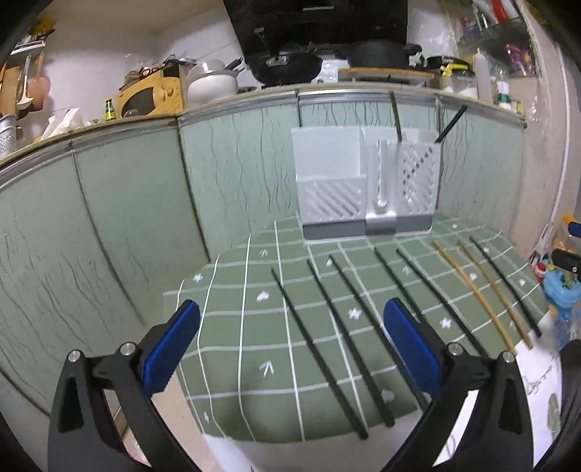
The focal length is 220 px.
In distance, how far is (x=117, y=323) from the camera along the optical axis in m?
0.446

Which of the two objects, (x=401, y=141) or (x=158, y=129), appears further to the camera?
(x=158, y=129)

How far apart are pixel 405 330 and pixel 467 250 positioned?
0.328 m

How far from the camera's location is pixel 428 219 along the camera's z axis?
0.336m

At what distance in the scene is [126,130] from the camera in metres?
0.456

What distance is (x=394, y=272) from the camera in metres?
0.274

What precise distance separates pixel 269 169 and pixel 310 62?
516 mm

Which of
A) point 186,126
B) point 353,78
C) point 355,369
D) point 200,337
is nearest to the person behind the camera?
point 355,369

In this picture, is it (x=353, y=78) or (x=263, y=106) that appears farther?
(x=353, y=78)

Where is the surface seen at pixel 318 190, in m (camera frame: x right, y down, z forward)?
(0.041, -0.072, 0.316)

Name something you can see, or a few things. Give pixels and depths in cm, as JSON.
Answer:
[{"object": "green checked mat", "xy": [254, 327], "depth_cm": 22.4}, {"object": "white slotted utensil holder", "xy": [367, 182], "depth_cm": 31.2}]

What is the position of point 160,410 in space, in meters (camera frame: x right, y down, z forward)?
(-0.382, 0.500, 0.429)

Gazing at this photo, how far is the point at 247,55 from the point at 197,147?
71.9cm

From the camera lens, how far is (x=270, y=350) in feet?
0.644

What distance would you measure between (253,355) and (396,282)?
0.190 meters

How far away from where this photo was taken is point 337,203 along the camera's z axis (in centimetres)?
32.6

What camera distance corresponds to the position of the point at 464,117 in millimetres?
468

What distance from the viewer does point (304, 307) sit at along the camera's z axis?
244 mm
